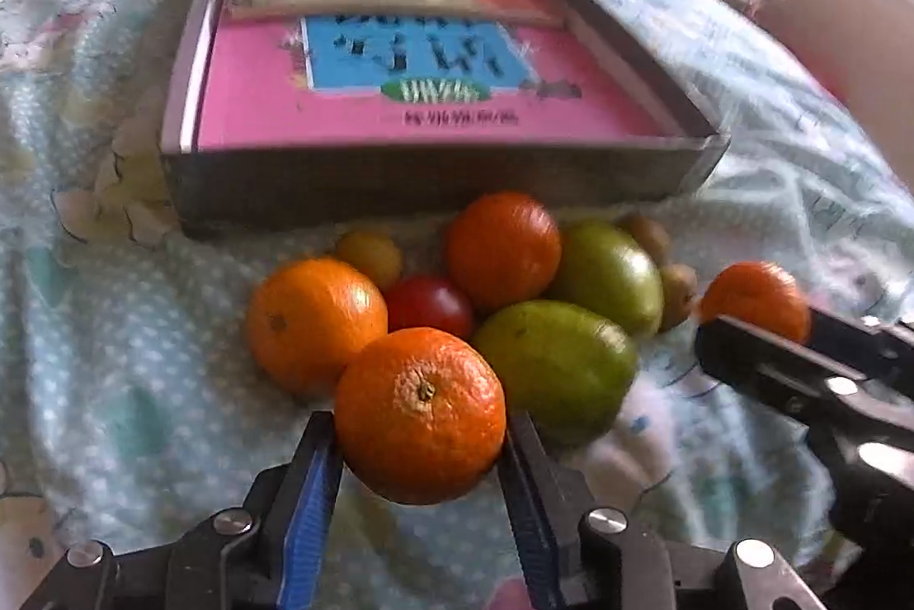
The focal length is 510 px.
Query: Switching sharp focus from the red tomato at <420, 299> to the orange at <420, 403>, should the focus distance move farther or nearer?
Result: nearer
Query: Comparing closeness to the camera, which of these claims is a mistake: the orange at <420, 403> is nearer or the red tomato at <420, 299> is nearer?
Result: the red tomato is nearer
